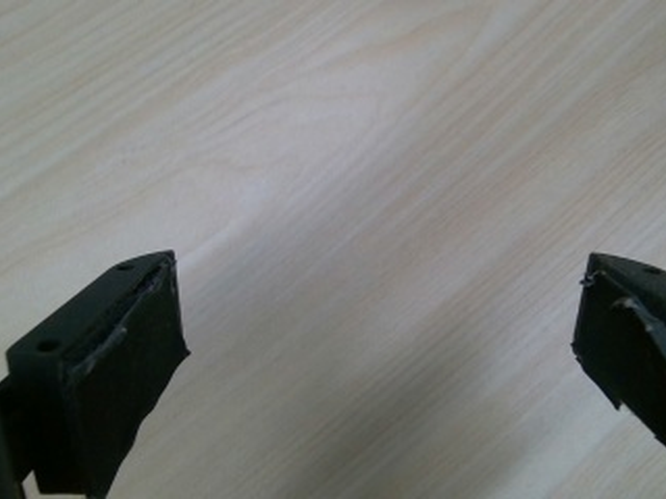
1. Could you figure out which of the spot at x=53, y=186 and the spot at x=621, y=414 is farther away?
spot at x=53, y=186
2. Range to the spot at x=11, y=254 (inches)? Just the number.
6.1
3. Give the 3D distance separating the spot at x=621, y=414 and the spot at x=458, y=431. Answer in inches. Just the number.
1.9
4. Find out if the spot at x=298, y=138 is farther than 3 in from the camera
yes
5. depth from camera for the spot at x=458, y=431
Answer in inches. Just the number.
5.2
